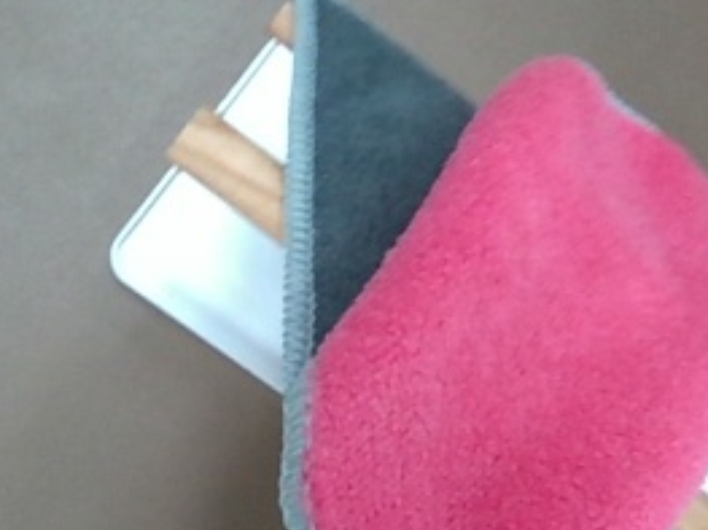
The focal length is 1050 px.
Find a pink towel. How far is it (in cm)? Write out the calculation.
Position in the image: (537, 380)
Endpoints: (336, 324), (678, 512)
Apparent span = √((678 − 336)² + (512 − 324)²) = 390 px
Real span ≈ 8.4 cm
Depth = focal length × real span ÷ apparent span = 1050 × 8.4 ÷ 390 = 22.6 cm
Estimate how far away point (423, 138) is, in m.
0.253
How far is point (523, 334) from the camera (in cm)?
22.5
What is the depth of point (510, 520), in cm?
20.2
